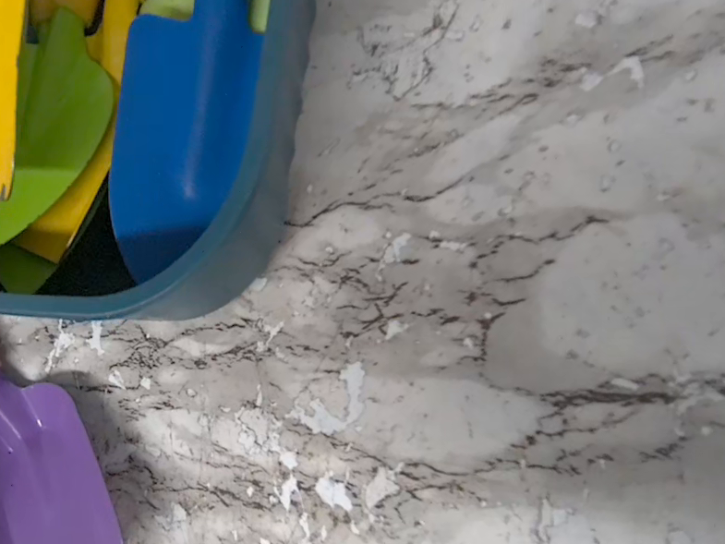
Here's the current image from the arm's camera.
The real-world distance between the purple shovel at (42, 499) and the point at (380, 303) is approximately 14 centimeters.
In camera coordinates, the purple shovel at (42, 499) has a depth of 21 centimeters.
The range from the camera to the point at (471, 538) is 20 centimeters.
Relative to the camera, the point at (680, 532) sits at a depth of 20 centimeters.
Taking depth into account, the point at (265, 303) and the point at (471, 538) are 10 centimeters apart.
